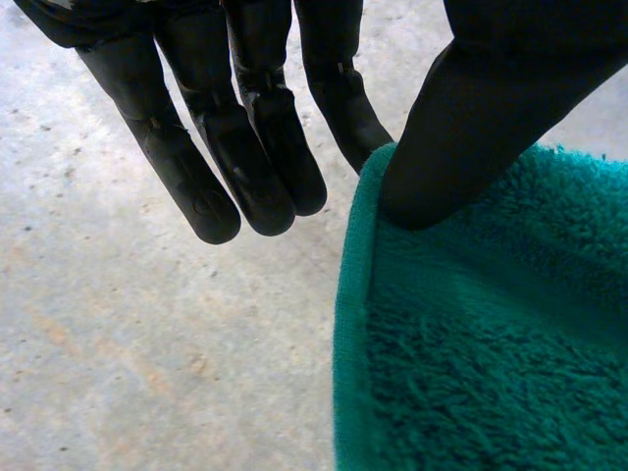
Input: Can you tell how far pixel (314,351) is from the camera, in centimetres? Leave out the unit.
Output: 61.0
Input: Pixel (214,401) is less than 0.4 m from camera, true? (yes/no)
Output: No
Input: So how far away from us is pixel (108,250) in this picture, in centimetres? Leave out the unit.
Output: 59.1
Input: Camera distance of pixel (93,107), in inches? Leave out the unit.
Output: 25.4
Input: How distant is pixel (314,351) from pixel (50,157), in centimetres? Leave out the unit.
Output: 52.4
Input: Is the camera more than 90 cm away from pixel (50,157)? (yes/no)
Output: No
